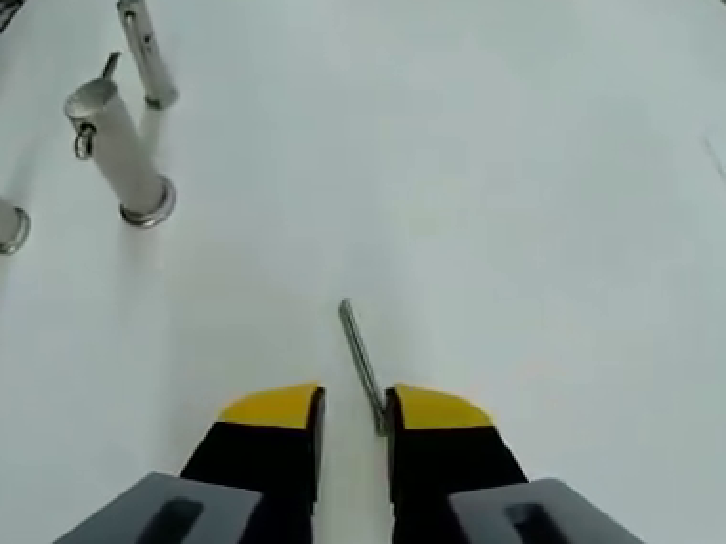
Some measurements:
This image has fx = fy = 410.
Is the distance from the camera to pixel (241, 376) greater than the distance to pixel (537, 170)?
Nope.

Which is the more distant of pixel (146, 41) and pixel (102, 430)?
Pixel (146, 41).

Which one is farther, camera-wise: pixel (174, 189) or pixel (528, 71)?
Pixel (528, 71).

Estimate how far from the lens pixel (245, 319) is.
Around 142 millimetres.

